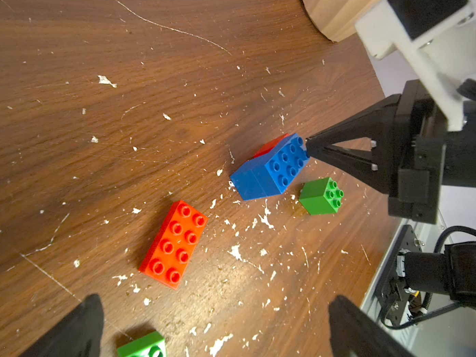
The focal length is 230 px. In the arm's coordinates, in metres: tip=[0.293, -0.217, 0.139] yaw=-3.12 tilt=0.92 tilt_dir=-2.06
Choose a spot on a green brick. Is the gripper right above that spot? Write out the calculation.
Green brick: pixel (321, 195)
Going straight down, the gripper lands at: (138, 268)
Error right in the image ≈ 0.209 m
Error up in the image ≈ 0.070 m
Image right, in the arm's axes = (cos(yaw), sin(yaw)) = (cos(-3.12), sin(-3.12)) = (-1.000, -0.022)
Image up, in the arm's axes = (-sin(yaw), cos(yaw)) = (0.022, -1.000)
Move = error right × image right + error up × image up = 0.209 × (-1.000, -0.022) + 0.070 × (0.022, -1.000) = (-0.207, -0.075) m
Goal = tip + move = (0.293, -0.217) + (-0.207, -0.075) = (0.086, -0.292) m
Length of the move = √((-0.207)² + (-0.075)²) = 0.220 m
Lined up (within 0.02 m)? 0.220 ≥ 0.02, so no
